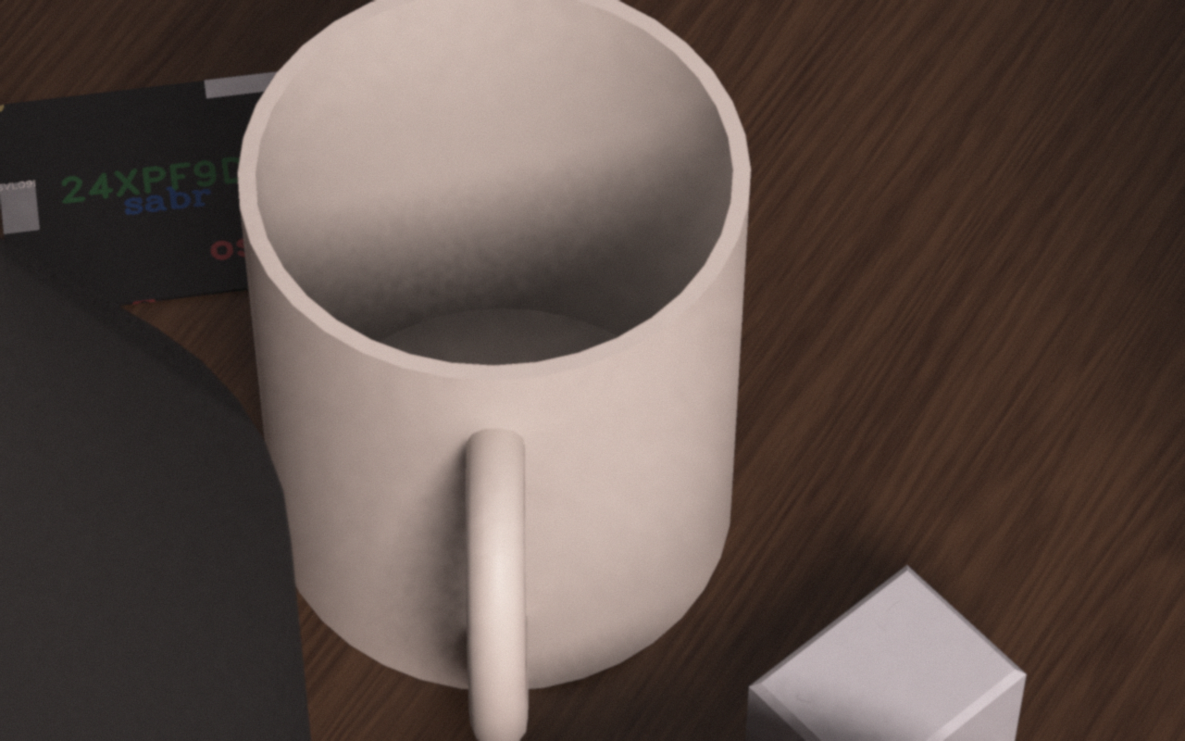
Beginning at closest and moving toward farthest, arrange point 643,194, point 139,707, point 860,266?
point 139,707 → point 643,194 → point 860,266

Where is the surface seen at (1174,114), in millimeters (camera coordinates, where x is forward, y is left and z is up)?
(839, -119, 52)

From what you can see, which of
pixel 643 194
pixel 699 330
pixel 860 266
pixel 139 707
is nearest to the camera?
pixel 139 707

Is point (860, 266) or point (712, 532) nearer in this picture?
point (712, 532)

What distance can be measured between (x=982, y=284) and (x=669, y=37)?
120 mm

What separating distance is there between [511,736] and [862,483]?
0.369 feet

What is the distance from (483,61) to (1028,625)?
147 millimetres

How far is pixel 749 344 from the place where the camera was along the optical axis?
31.70 inches

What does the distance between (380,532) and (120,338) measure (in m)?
0.25

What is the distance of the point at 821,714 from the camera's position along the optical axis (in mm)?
724

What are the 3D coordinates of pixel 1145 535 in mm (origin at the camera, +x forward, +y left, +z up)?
(780, -105, -31)

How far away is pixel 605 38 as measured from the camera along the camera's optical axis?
731 millimetres

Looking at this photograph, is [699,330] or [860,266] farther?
[860,266]

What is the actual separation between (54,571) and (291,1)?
0.41m

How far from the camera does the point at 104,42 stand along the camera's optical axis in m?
0.85

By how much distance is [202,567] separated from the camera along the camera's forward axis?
0.48 meters

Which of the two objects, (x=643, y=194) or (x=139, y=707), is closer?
(x=139, y=707)

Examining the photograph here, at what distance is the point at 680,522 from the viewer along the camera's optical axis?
0.74m

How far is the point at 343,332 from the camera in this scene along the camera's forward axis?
0.68 meters

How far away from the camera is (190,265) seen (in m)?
0.81

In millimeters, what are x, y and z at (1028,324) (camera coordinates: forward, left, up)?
(808, -86, 9)

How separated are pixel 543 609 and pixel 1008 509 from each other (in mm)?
100

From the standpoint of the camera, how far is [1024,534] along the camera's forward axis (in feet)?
2.56
